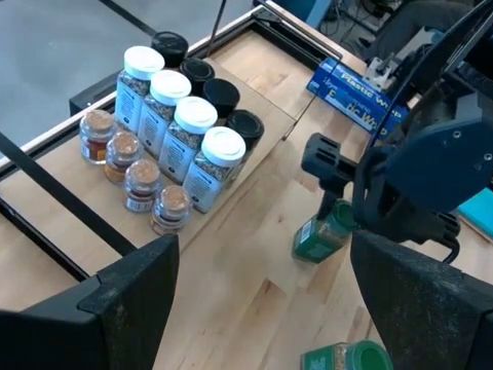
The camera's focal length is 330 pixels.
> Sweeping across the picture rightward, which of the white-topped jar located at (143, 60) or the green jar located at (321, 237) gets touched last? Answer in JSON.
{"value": "the green jar"}
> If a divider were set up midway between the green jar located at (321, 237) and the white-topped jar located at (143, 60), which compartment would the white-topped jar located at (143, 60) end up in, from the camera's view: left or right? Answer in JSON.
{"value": "left"}
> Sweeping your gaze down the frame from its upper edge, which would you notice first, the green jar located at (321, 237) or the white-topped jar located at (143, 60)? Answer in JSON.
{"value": "the white-topped jar"}
